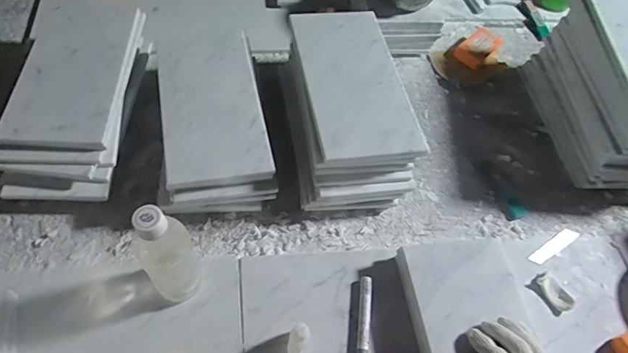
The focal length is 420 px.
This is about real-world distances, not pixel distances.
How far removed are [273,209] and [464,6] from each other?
0.72 metres

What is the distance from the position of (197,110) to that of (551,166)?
0.64 meters

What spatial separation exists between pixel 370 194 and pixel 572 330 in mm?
349

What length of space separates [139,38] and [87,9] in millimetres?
110

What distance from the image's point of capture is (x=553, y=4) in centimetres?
104.8

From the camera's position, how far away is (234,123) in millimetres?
625

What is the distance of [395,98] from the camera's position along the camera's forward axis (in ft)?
2.16

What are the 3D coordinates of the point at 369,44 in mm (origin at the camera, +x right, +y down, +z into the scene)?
(90, -220, 716)

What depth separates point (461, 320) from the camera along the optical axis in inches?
23.10

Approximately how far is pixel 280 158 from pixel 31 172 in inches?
15.03

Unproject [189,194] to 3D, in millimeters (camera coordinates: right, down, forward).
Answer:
(-179, 27, 595)

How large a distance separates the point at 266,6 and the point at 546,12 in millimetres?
663

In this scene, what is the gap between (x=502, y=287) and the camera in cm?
61.2

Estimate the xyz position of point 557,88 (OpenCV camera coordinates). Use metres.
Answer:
(0.456, -0.164, 0.829)

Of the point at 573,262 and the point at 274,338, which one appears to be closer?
the point at 274,338

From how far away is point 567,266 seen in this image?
68.3cm

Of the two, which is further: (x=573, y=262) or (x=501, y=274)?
(x=573, y=262)

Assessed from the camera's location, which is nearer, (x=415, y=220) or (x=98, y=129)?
(x=98, y=129)

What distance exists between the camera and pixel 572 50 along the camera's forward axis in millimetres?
822

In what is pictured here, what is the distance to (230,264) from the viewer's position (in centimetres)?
60.4

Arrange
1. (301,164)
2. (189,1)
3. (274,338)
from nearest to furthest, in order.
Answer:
(274,338) < (301,164) < (189,1)

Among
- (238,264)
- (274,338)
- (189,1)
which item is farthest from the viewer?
(189,1)

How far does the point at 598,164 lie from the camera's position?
2.366 ft
